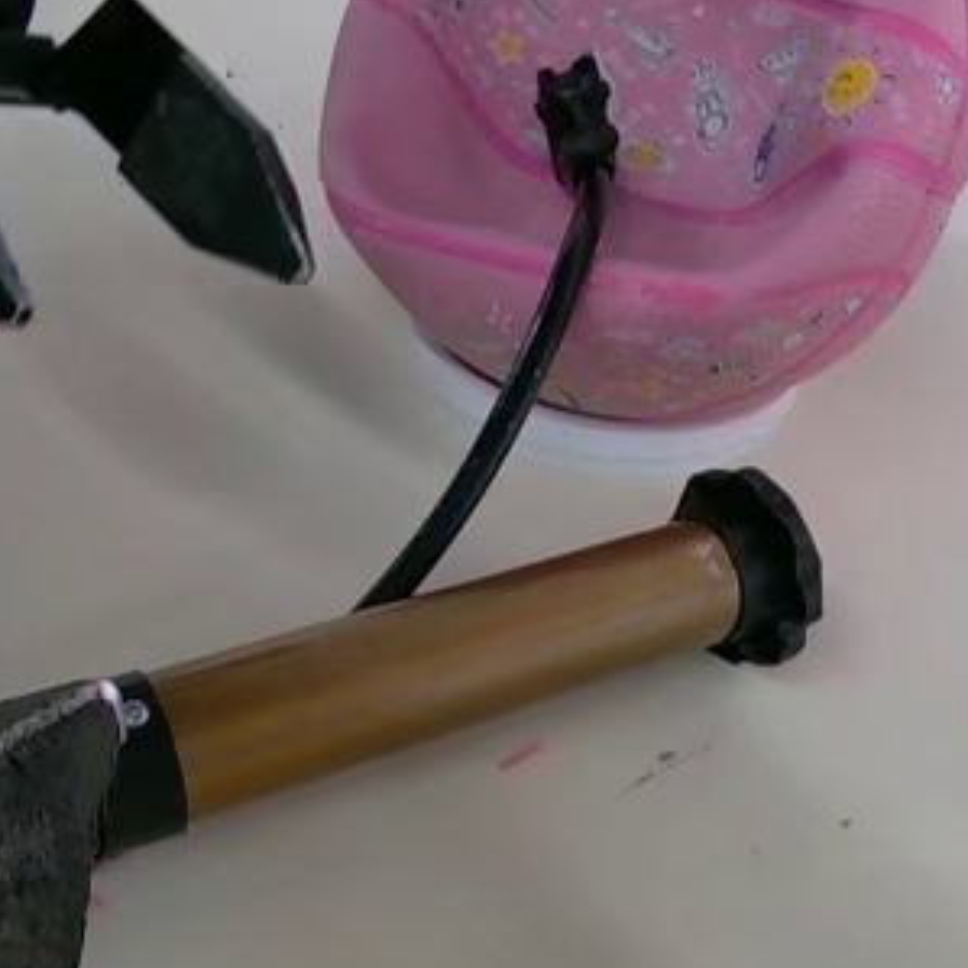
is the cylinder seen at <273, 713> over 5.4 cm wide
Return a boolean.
false

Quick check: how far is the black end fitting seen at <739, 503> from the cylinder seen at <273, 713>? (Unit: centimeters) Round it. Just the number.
12

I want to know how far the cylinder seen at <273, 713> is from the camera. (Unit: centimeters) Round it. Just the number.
23

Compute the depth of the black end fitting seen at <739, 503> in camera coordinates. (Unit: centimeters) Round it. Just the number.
28

